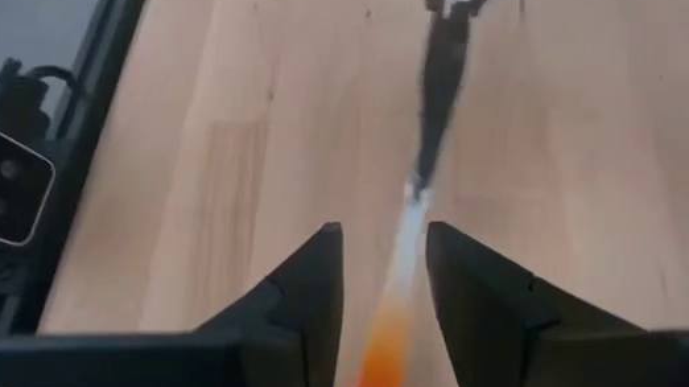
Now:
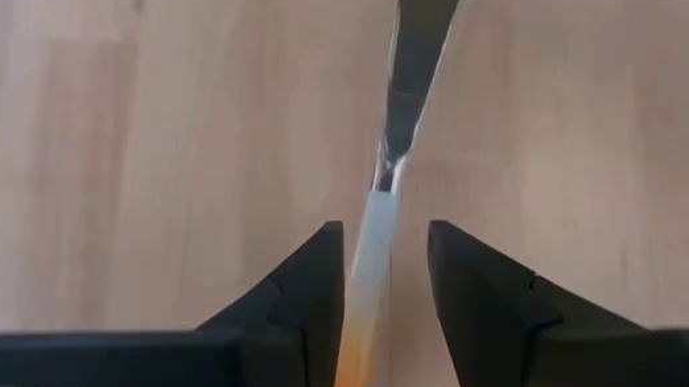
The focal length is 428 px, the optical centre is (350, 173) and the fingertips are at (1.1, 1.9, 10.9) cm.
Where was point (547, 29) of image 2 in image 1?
[571, 101]
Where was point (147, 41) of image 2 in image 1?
[275, 119]
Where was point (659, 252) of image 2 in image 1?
out of view
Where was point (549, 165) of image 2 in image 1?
[585, 201]
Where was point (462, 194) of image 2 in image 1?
[511, 223]
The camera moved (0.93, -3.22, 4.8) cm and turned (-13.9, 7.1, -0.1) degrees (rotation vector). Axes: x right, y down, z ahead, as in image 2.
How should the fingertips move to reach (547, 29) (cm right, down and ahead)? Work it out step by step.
Match in image 1: (571, 101)
Lens distortion: small
Without the rotation = (571, 101) rotated by (13.9, -7.1, 0.1) degrees = (521, -5)
Shift in y = -5 - 29 = -34 px
Pixels from centre = -5 - 173 = -178 px
Depth = (focal length × move down - pixels from centre × move ahead) / shift = (428 × (-3.22) - (-178) × 4.8) / (-34) = (-1378.16 - (-854.4)) / (-34) = -523.76 / (-34) = 15.4 cm
Right of the camera = (x - centre x) × depth / focal length = (547 - 350) × 15.4 / 428 = 7.1 cm
Down from the camera = (y - centre y) × depth / focal length = (29 - 173) × 15.4 / 428 = -5.2 cm
From the fingertips = (right, down, depth) - fingertips = (7.1, -5.2, 15.4) - (1.1, 1.9, 10.9) = (6.0, -7.1, 4.5) cm
Between the fingers? no
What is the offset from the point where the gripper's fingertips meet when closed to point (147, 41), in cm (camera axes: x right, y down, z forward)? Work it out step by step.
Match in image 1: (275, 119)
Lens distortion: small
Without the rotation = (275, 119) rotated by (13.9, -7.1, 0.1) degrees = (212, 4)
Shift in x = 212 - 147 = 65 px
Pixels from centre = 212 - 350 = -138 px
Depth = (focal length × move right - pixels from centre × move ahead) / shift = (428 × 0.93 - (-138) × 4.8) / 65 = (398.04 - (-662.4)) / 65 = 1060.44 / 65 = 16.3 cm
Right of the camera = (x - centre x) × depth / focal length = (147 - 350) × 16.3 / 428 = -7.7 cm
Down from the camera = (y - centre y) × depth / focal length = (41 - 173) × 16.3 / 428 = -5.0 cm
From the fingertips = (right, down, depth) - fingertips = (-7.7, -5.0, 16.3) - (1.1, 1.9, 10.9) = (-8.8, -6.9, 5.4) cm
Between the fingers? no
